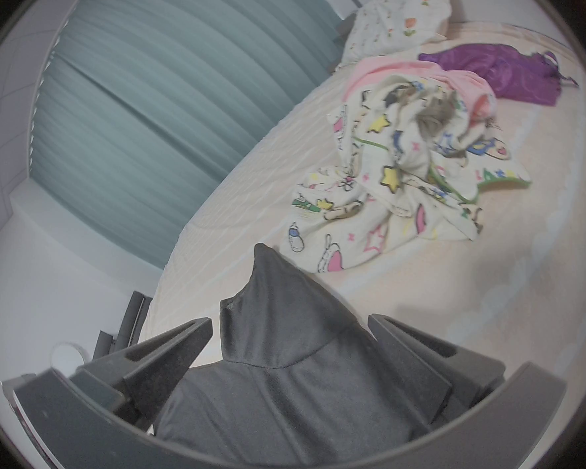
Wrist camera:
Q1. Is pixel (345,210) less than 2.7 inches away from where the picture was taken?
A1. no

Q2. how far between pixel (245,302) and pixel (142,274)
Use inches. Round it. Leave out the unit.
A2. 102

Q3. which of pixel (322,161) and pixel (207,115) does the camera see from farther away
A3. pixel (207,115)

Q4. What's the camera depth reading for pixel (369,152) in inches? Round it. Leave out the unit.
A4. 5

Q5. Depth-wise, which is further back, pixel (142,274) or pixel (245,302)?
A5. pixel (142,274)

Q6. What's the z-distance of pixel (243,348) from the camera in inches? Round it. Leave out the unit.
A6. 7

